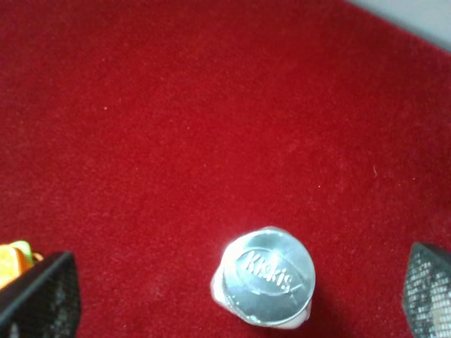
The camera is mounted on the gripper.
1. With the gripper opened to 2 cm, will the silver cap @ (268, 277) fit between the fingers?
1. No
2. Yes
1
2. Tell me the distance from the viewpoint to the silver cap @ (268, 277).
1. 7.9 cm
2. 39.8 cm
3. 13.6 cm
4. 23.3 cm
3
